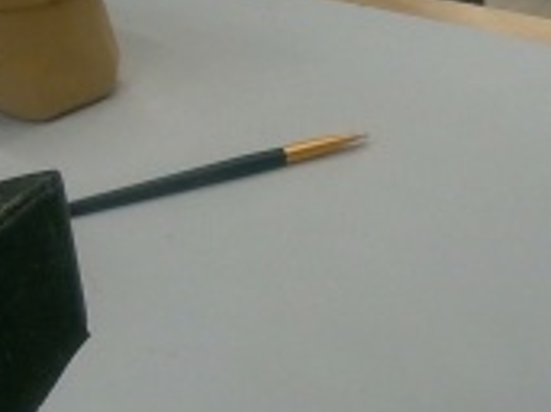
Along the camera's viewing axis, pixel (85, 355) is 23 centimeters out.
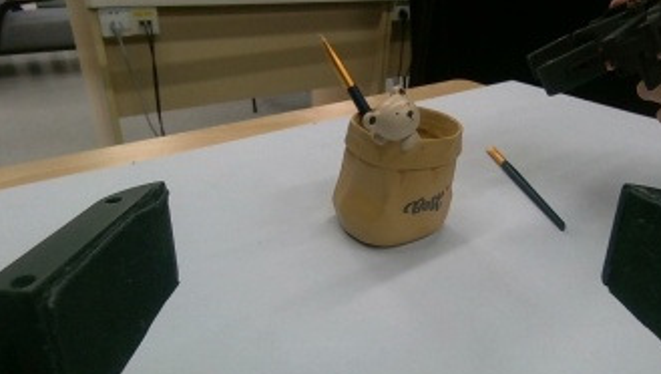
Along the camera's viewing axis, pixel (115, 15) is 138 centimeters out.
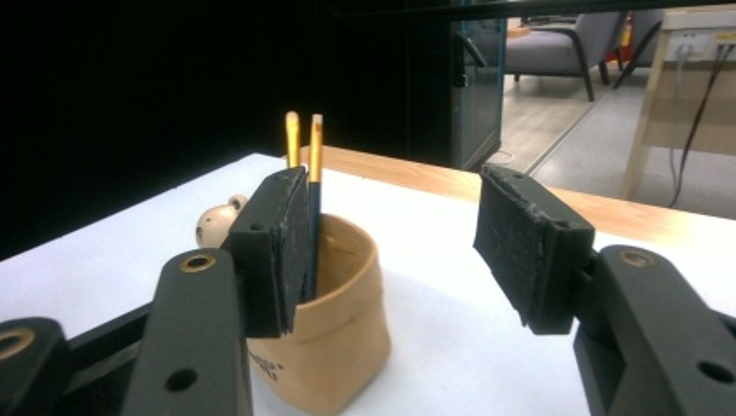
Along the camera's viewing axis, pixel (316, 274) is 20 centimeters out.
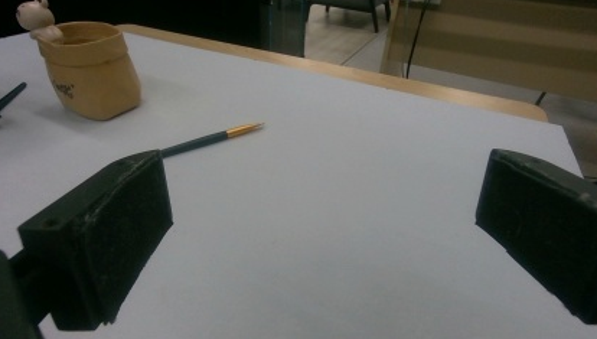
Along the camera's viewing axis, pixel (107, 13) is 119 centimeters out.
